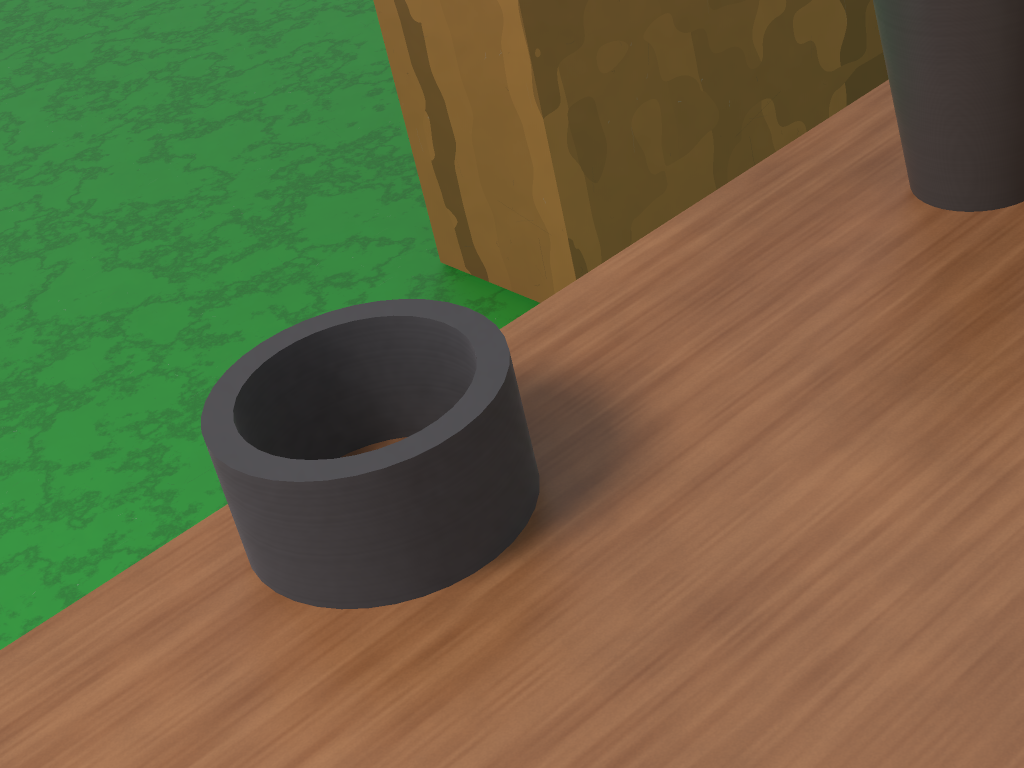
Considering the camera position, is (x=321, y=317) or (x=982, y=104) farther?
(x=982, y=104)

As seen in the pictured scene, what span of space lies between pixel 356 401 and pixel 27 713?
145 mm

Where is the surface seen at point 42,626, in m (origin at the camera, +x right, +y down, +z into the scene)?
(-0.145, 0.075, 0.524)

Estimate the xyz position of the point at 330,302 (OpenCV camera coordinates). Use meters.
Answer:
(-0.232, -0.104, 2.159)

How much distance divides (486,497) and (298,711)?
0.082 metres

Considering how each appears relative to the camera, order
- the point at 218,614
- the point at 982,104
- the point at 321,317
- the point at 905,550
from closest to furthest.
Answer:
the point at 905,550
the point at 218,614
the point at 321,317
the point at 982,104

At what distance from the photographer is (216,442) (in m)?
0.501

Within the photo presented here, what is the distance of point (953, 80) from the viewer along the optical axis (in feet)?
1.921

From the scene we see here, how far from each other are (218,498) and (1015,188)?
134.5 centimetres

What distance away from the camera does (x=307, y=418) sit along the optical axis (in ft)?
1.819

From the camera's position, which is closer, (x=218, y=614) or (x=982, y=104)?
(x=218, y=614)

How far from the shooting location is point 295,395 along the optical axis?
548 millimetres

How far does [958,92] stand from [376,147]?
1.986 m

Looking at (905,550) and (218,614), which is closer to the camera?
(905,550)

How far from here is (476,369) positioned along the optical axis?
506 mm

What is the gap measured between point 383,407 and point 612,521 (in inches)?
3.80

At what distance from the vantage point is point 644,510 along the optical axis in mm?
512

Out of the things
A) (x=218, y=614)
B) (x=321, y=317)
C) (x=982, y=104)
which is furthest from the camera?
(x=982, y=104)

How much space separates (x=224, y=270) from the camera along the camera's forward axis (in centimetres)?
229.2

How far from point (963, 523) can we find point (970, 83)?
18.1cm

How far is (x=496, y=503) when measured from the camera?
1.645 feet

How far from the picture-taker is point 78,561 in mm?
1799

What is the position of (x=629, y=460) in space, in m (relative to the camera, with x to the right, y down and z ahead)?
(0.037, 0.024, 0.535)
